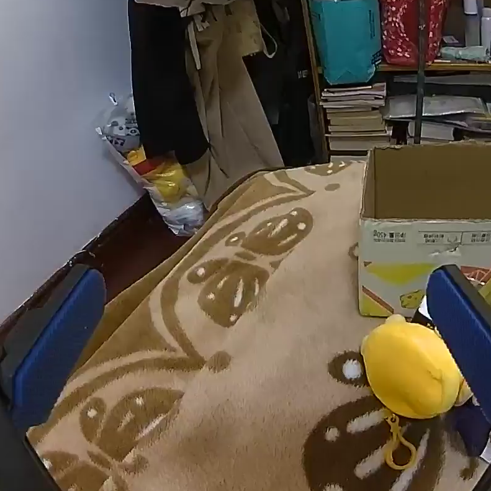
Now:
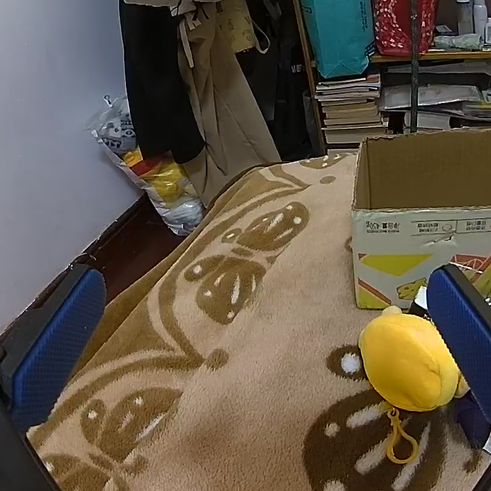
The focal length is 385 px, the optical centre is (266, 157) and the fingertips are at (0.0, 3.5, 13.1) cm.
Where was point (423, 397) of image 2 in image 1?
[424, 404]
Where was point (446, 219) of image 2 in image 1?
[452, 230]
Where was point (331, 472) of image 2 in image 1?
[331, 476]
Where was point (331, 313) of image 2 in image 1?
[334, 320]
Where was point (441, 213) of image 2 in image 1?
[447, 225]
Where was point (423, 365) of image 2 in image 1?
[425, 372]
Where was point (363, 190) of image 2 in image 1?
[369, 199]
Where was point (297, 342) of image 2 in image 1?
[299, 347]
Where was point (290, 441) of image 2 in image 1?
[290, 444]
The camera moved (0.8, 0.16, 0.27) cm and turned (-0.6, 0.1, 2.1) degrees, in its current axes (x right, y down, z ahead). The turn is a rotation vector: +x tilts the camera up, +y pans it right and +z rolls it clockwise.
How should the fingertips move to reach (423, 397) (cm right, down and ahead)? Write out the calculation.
Same point in image 1: (424, 404)
Lens distortion: too large to triangulate
Depth ~ 19.8 cm
Right of the camera ~ 10.2 cm
Down from the camera ~ 15.6 cm
From the fingertips = (right, down, depth) - fingertips = (10.2, 15.6, 19.8) - (0.0, 3.5, 13.1) = (10.2, 12.1, 6.7) cm
Between the fingers? no
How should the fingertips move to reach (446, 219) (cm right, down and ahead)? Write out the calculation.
Same point in image 1: (452, 230)
Lens distortion: too large to triangulate
Depth ~ 25.6 cm
Right of the camera ~ 13.1 cm
Down from the camera ~ 4.5 cm
From the fingertips = (right, down, depth) - fingertips = (13.1, 4.5, 25.6) - (0.0, 3.5, 13.1) = (13.1, 1.0, 12.5) cm
Between the fingers? no
